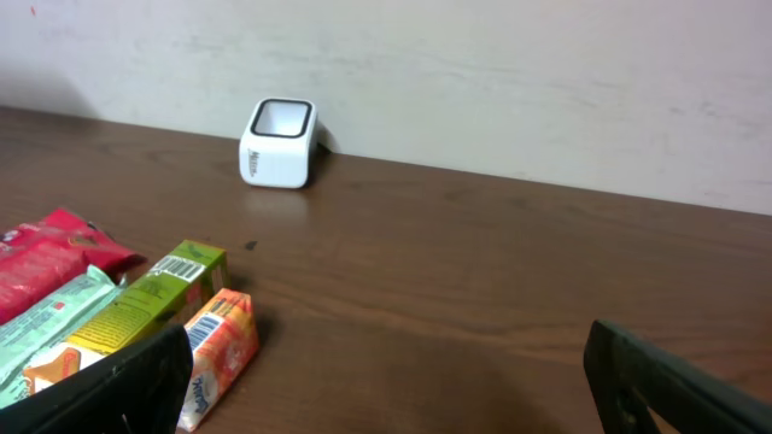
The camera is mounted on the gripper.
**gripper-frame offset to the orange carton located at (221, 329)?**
Left by 10.0 cm, then down by 9.2 cm, then forward by 11.6 cm.

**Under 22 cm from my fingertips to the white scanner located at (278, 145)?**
No.

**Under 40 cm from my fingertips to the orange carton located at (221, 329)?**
Yes.

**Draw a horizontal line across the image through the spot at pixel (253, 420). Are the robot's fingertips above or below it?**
Above.

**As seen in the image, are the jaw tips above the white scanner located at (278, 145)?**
No.

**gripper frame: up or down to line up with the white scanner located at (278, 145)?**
Down.

